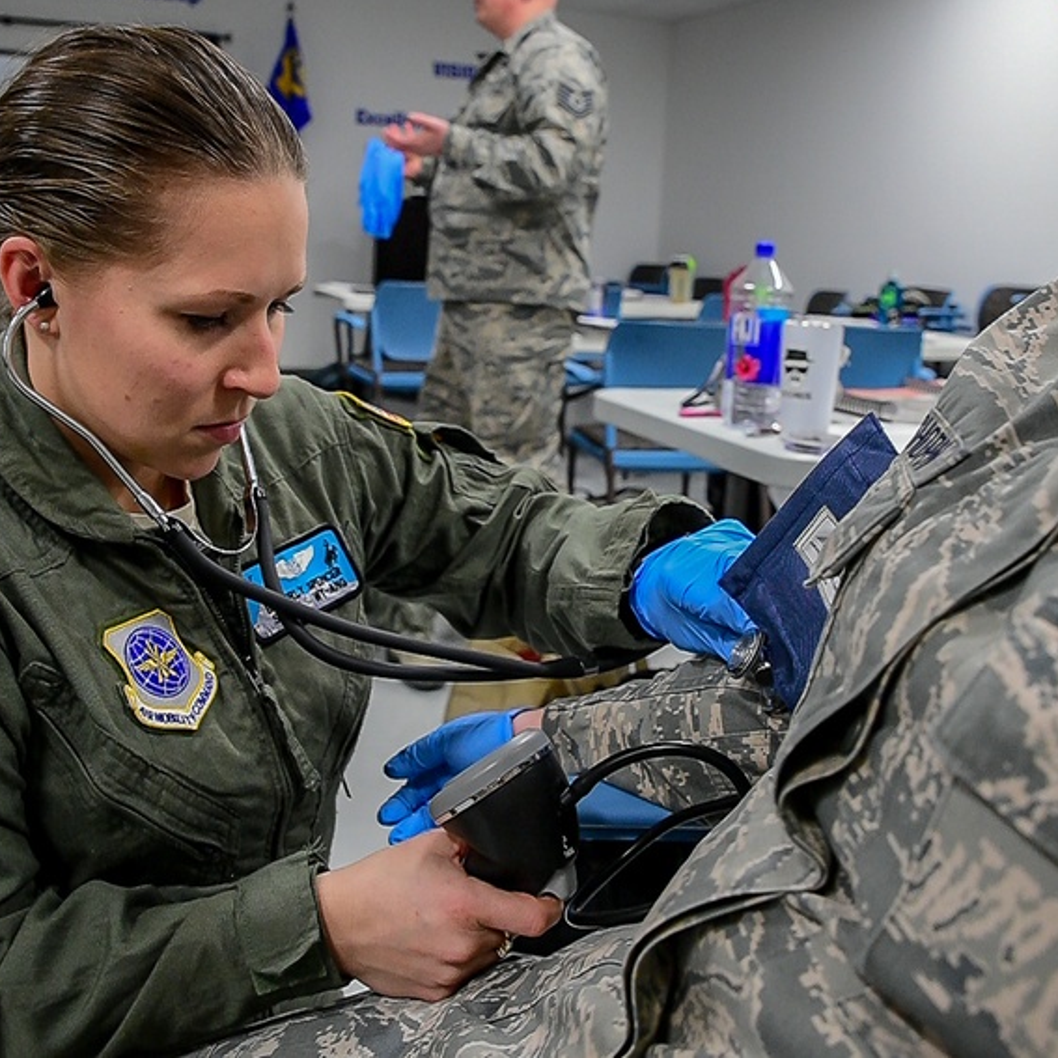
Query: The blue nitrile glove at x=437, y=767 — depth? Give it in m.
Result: 0.856 m
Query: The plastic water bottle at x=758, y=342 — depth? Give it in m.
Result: 1.509 m
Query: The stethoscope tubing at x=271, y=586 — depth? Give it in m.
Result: 0.767 m
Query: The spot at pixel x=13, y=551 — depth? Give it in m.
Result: 0.684 m
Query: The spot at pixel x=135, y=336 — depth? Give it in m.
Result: 0.694 m
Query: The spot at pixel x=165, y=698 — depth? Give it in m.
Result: 0.702 m
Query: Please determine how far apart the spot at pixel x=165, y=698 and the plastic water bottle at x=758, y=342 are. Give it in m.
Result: 0.951 m
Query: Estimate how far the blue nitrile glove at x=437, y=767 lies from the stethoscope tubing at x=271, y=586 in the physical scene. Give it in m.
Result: 0.178 m
